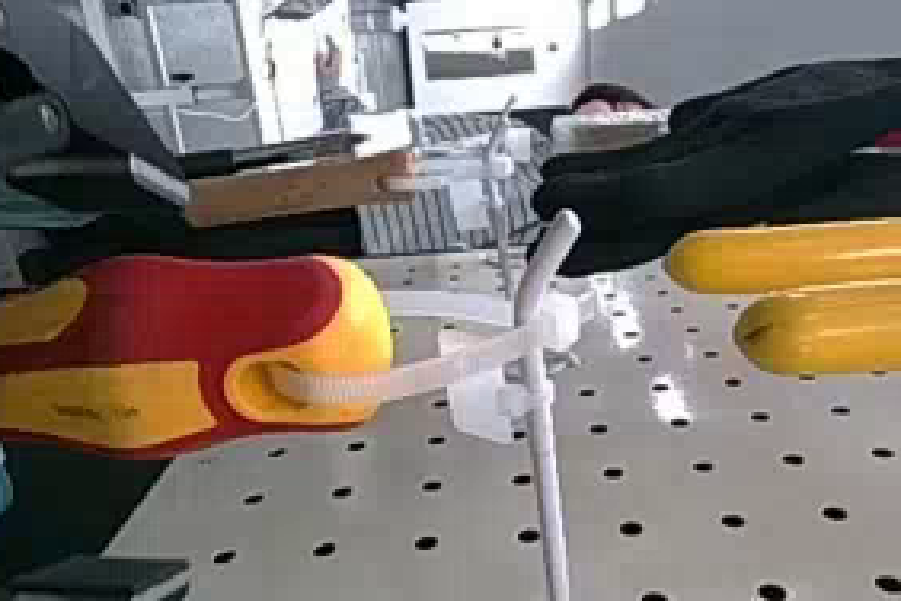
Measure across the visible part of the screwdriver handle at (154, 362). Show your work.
Physical size ≈ 2.9 cm
Edge pixels: (154, 257), (154, 455)
Apparent size = 455 - 257 = 198 px
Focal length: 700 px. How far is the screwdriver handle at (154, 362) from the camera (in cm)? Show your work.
Depth = focal length · physical size / apparent size = 700 · 2.9 / 198 = 10.3 cm
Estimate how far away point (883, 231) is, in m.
0.13
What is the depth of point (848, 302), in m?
0.09
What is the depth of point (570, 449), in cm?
23.9
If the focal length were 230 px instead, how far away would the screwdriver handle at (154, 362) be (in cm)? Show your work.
Depth = focal length · physical size / apparent size = 230 · 2.9 / 198 = 3.4 cm
